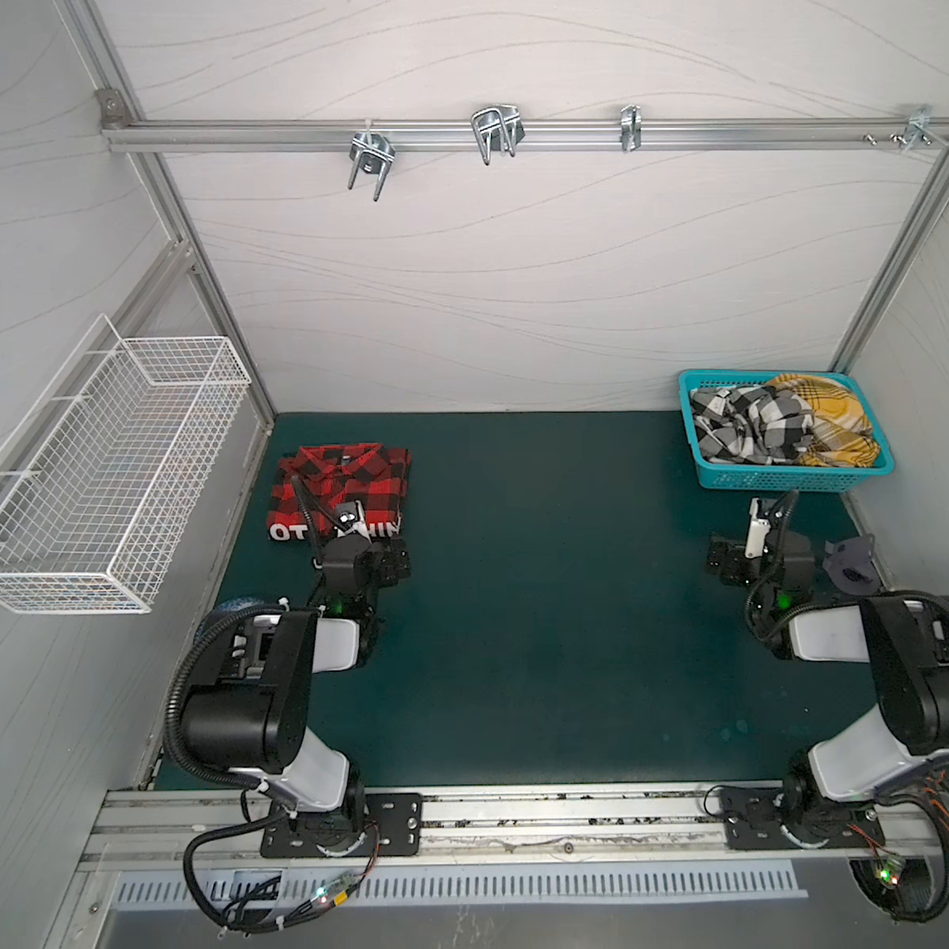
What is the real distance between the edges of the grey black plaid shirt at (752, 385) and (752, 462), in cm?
15.6
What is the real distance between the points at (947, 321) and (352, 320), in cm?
101.1
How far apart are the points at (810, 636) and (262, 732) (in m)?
0.581
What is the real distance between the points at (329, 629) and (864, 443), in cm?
95.6
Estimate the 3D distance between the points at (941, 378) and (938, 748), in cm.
66.1
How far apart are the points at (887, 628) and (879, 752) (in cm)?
14.5
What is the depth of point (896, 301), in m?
1.042
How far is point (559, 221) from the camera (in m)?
0.940
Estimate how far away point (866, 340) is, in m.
1.117
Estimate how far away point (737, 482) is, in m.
1.084
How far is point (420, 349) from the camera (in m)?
1.134
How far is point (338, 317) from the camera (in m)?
1.088
